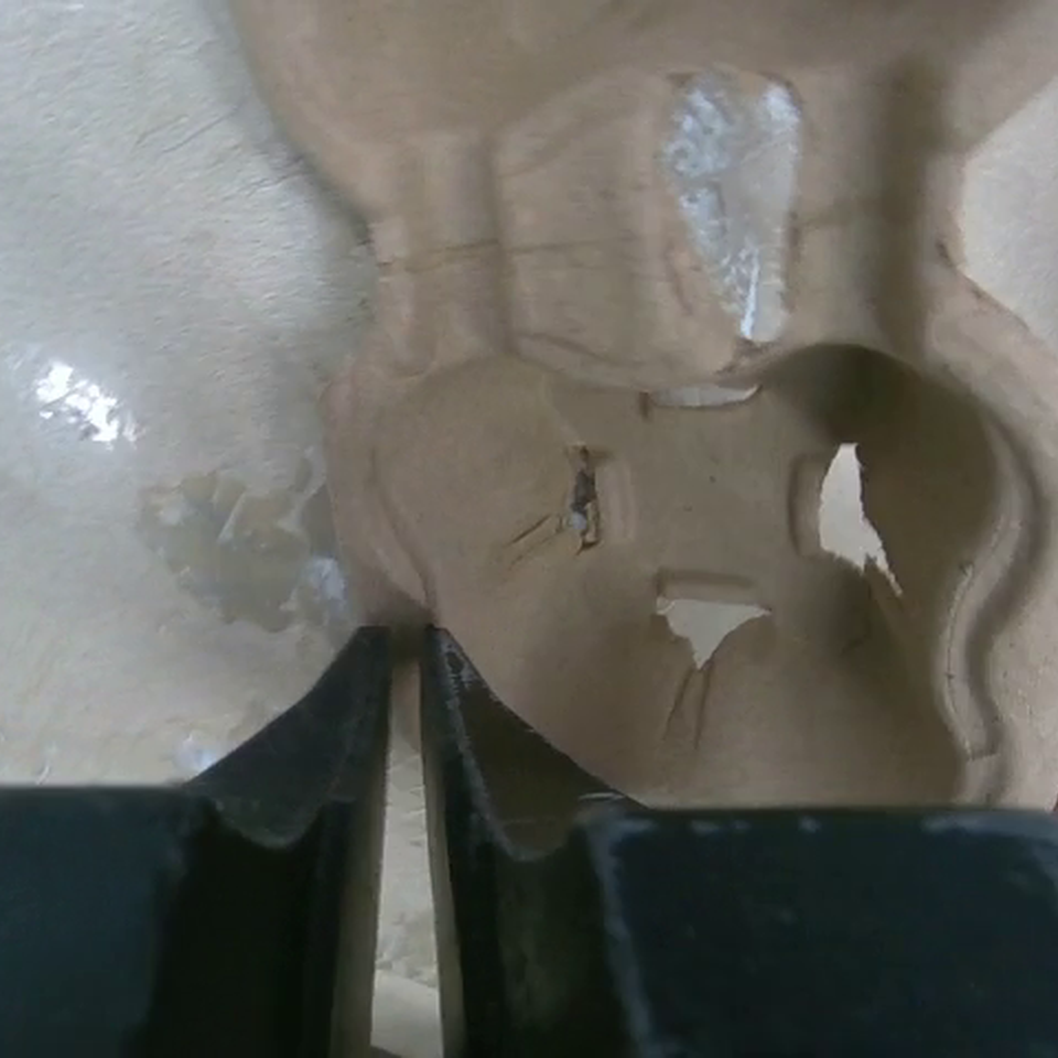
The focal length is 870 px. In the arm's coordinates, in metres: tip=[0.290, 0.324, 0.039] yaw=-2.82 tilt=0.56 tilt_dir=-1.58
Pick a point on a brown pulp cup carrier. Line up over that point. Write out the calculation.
Brown pulp cup carrier: at (679, 510)
Going straight down, the gripper lands at: (401, 646)
Error right in the image ~ 0.054 m
Error up in the image ~ 0.018 m
Image right, in the arm's axes = (cos(yaw), sin(yaw)) = (cos(-2.82), sin(-2.82)) = (-0.949, -0.316)
Image up, in the arm's axes = (-sin(yaw), cos(yaw)) = (0.316, -0.949)
Move = error right * image right + error up * image up = 0.054 * (-0.949, -0.316) + 0.018 * (0.316, -0.949) = (-0.046, -0.034) m
Target = tip + move = (0.290, 0.324) + (-0.046, -0.034) = (0.244, 0.290) m
Distance to move = sqrt((-0.046)**2 + (-0.034)**2) = 0.057 m
Lined up before the move (within 0.02 m)? 0.057 >= 0.02, so no
